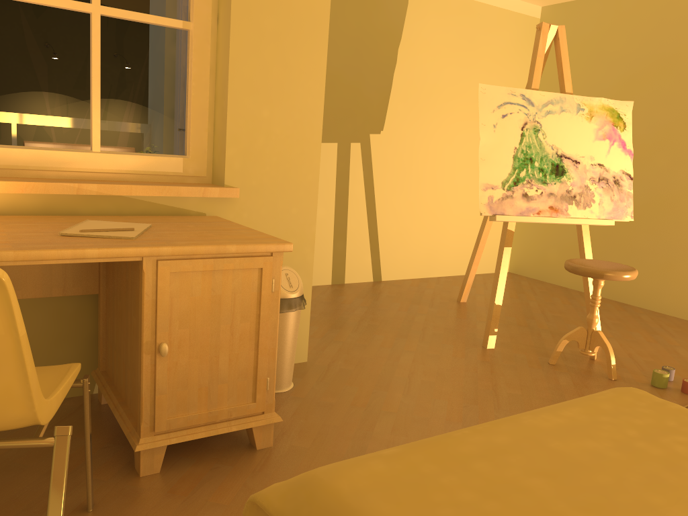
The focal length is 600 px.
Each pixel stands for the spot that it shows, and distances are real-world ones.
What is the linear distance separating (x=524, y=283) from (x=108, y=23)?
13.0 feet

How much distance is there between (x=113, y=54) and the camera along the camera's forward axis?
91.5 inches

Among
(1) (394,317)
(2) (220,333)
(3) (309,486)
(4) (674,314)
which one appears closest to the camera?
(3) (309,486)

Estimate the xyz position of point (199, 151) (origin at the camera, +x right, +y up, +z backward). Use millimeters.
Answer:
(-618, 456, -2553)

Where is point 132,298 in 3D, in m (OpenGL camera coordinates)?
(-0.68, -0.13, -1.91)

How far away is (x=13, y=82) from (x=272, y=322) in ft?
4.26

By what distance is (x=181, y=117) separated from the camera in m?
2.51

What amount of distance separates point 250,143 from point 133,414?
1.20 meters

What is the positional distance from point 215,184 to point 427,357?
1399mm

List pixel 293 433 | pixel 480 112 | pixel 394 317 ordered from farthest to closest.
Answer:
pixel 394 317
pixel 480 112
pixel 293 433

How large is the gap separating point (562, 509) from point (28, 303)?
6.33ft

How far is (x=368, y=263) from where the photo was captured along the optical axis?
15.6 ft

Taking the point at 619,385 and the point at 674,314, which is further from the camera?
the point at 674,314

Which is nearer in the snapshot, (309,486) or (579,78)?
(309,486)

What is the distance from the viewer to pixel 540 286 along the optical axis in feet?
16.8

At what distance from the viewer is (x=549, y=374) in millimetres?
2984

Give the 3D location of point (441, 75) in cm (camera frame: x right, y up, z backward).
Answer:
(79, 147, -481)

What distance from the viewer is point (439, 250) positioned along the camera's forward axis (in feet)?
16.9

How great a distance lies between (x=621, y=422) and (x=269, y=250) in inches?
43.2

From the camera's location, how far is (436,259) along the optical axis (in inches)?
203

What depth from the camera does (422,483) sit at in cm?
112

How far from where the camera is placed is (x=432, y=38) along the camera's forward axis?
15.4ft

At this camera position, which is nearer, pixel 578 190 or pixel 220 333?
pixel 220 333
